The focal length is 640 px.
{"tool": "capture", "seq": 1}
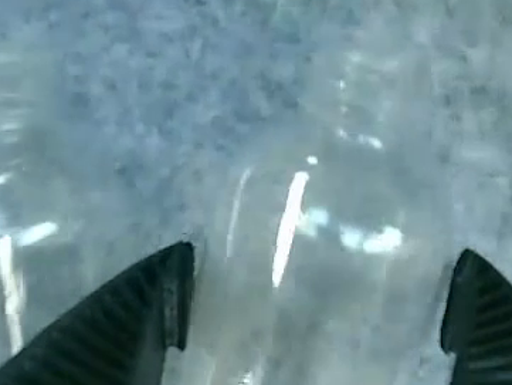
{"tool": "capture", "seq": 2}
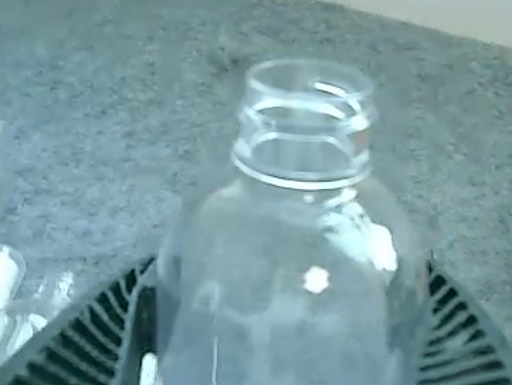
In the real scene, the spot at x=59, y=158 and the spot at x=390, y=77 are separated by twenty centimetres, point to point.
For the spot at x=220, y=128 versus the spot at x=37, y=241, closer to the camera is the spot at x=37, y=241.
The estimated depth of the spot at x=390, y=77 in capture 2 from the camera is thirty-nine centimetres.
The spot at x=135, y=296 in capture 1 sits eleven centimetres from the camera.
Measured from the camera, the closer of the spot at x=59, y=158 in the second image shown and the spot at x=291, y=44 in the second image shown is the spot at x=59, y=158 in the second image shown.
